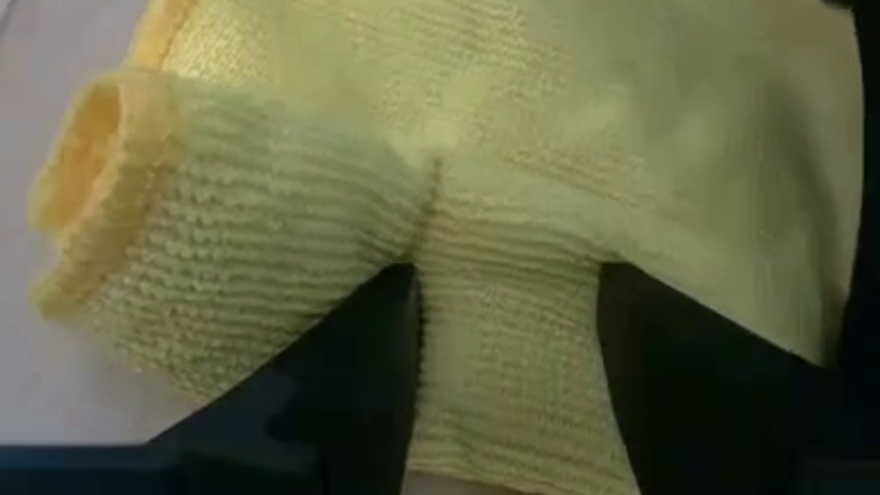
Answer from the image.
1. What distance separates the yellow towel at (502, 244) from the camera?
4.1 inches
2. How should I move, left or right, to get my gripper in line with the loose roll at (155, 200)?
left
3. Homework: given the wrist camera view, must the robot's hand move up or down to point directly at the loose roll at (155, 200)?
up
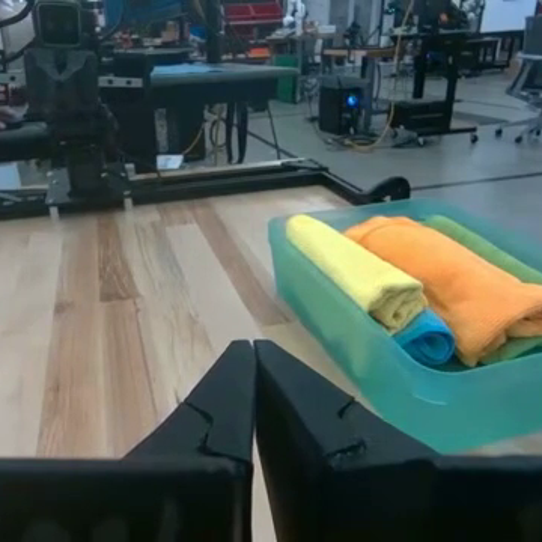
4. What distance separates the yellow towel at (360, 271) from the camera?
14.1 inches
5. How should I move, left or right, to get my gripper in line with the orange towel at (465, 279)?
right
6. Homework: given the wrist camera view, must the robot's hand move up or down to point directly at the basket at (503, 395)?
down
